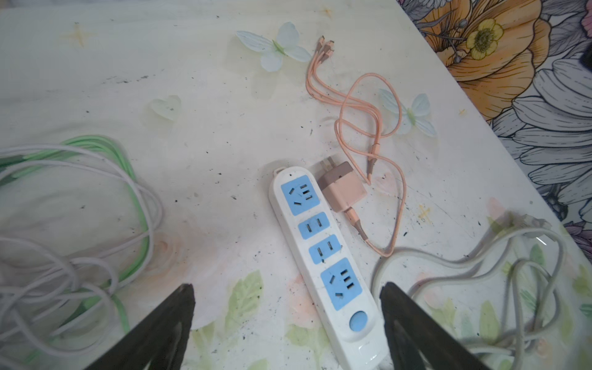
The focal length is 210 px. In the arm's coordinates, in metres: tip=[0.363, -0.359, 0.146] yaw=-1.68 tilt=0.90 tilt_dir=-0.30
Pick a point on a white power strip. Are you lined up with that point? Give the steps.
White power strip: pixel (323, 256)
Going straight down, the gripper lands at: (256, 285)
Gap right in the image ≈ 0.061 m
Gap up in the image ≈ 0.024 m
Image right, in the arm's axes = (cos(yaw), sin(yaw)) = (cos(-1.68), sin(-1.68)) = (-0.109, -0.994)
Image up, in the arm's axes = (-sin(yaw), cos(yaw)) = (0.994, -0.109)
Move = gap right × image right + gap up × image up = 0.061 × (-0.109, -0.994) + 0.024 × (0.994, -0.109) = (0.017, -0.063) m
Target = tip + move = (0.363, -0.359) + (0.017, -0.063) = (0.380, -0.422) m
Length of the move = √(0.017² + (-0.063)²) = 0.065 m
Lined up (within 0.02 m)? 0.065 ≥ 0.02, so no
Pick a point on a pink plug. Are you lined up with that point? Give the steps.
Pink plug: pixel (344, 190)
Going straight down, the gripper lands at: (256, 285)
Gap right in the image ≈ 0.093 m
Gap up in the image ≈ 0.092 m
Image right, in the arm's axes = (cos(yaw), sin(yaw)) = (cos(-1.68), sin(-1.68)) = (-0.109, -0.994)
Image up, in the arm's axes = (-sin(yaw), cos(yaw)) = (0.994, -0.109)
Move = gap right × image right + gap up × image up = 0.093 × (-0.109, -0.994) + 0.092 × (0.994, -0.109) = (0.081, -0.102) m
Target = tip + move = (0.363, -0.359) + (0.081, -0.102) = (0.444, -0.461) m
Length of the move = √(0.081² + (-0.102)²) = 0.130 m
Lined up (within 0.02 m)? 0.130 ≥ 0.02, so no
